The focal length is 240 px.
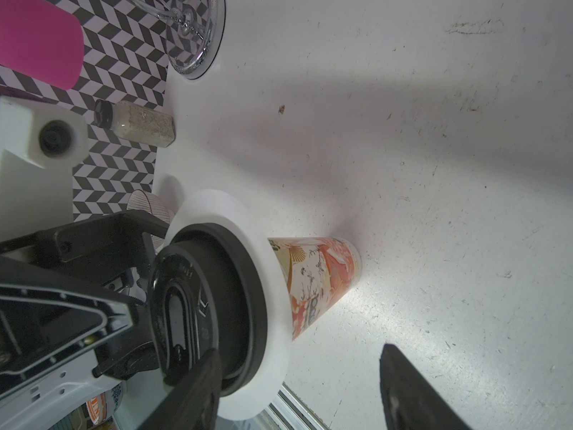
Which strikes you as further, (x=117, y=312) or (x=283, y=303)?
(x=117, y=312)

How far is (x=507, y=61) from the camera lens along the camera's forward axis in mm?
197

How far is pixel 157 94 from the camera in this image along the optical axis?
1.650ft

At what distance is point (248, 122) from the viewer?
0.360 m

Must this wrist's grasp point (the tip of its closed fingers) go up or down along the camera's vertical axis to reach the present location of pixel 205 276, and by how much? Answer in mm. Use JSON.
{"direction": "up", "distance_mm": 28}

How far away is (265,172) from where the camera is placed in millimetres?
341

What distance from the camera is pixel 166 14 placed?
0.398 m

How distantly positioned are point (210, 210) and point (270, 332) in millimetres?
64

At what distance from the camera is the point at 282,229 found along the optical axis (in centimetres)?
32.4

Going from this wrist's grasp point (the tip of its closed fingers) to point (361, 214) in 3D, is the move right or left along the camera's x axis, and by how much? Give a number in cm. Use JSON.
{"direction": "right", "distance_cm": 8.2}

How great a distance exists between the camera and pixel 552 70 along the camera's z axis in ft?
0.600

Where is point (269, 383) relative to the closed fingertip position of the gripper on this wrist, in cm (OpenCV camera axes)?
(-0.7, 1.8, 1.4)

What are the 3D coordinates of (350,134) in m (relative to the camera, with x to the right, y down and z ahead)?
(0.071, -0.083, 0.271)

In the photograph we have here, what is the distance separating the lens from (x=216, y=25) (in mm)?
385

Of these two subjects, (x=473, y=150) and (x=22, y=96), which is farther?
(x=473, y=150)

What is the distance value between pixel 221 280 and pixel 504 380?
24.5cm

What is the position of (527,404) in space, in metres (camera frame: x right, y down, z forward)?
(0.189, 0.139, 0.186)

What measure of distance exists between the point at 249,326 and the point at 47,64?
0.362 m

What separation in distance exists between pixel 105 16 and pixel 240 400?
0.566m

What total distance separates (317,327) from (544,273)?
0.691 feet

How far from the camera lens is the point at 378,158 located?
25.3 centimetres

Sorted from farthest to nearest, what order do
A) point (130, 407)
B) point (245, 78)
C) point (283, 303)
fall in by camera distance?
point (130, 407)
point (245, 78)
point (283, 303)

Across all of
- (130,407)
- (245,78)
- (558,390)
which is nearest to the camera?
(558,390)

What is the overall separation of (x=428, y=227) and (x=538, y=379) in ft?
0.430

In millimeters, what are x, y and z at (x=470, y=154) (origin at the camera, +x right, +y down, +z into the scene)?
(156, -48, 209)

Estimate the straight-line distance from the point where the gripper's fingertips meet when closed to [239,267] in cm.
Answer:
4.0
